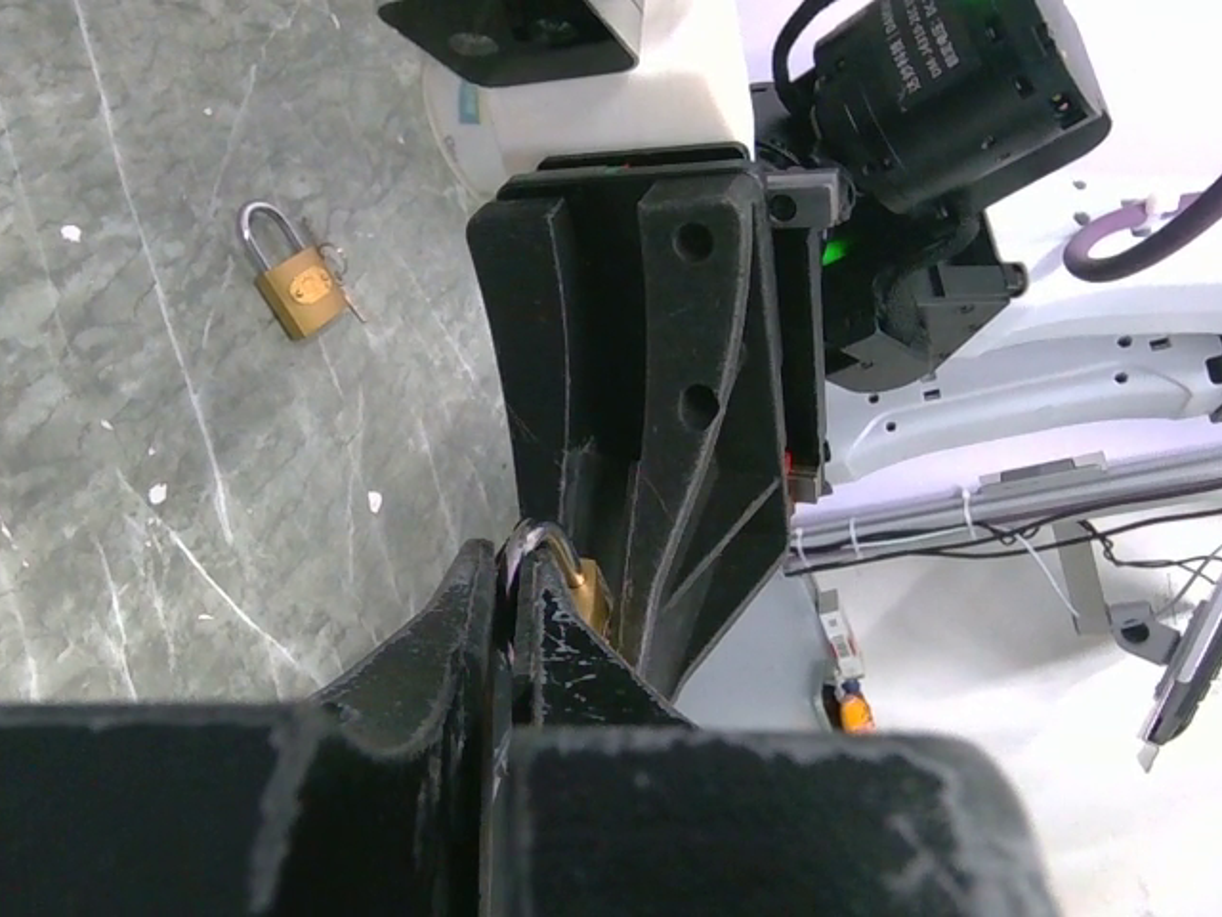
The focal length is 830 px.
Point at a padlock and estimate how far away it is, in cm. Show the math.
Location: (300, 287)
Edges: (249, 203), (322, 325)
Span in pixels = sqrt((322 - 249)**2 + (325 - 203)**2) = 142 px
Real span ~ 6.1 cm
Depth = focal length * real span / span in pixels = 830 * 6.1 / 142 = 35.7 cm
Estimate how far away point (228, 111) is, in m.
0.360
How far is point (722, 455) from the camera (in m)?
0.199
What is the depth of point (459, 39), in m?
0.163
